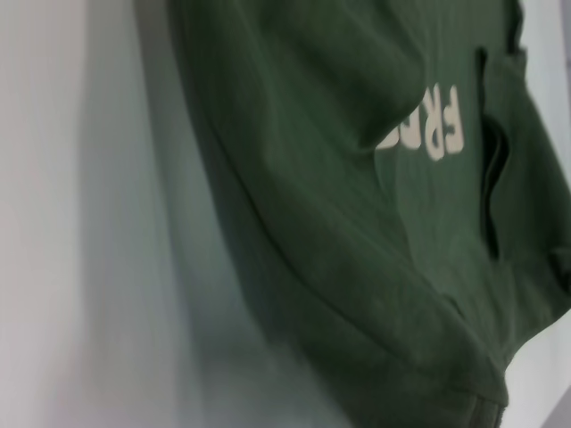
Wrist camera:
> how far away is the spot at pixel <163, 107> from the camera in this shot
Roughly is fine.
18 cm
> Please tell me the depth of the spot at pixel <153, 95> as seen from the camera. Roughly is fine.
17 cm
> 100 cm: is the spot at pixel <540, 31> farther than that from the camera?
No
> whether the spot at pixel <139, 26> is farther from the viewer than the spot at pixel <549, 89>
No
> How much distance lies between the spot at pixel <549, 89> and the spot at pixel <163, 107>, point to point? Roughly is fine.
60 cm
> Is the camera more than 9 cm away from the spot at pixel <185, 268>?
Yes
